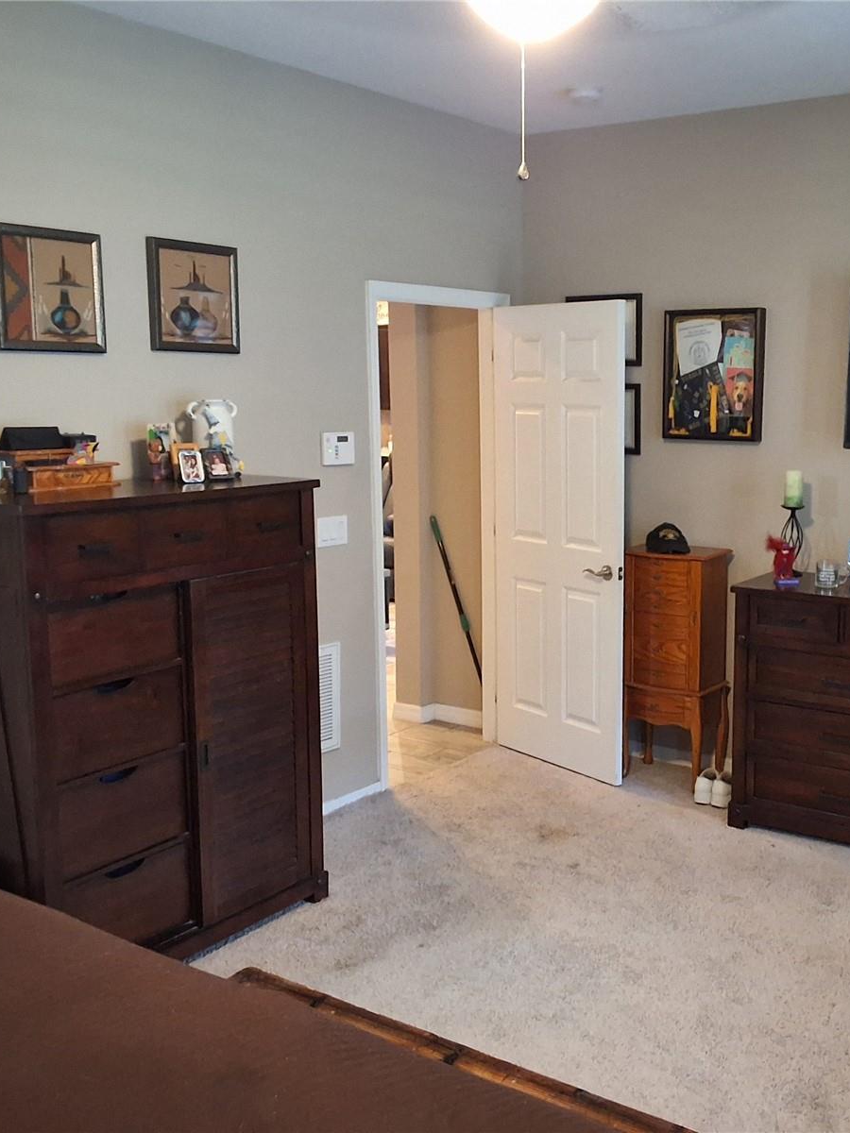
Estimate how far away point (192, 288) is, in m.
4.106
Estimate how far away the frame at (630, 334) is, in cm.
556.7
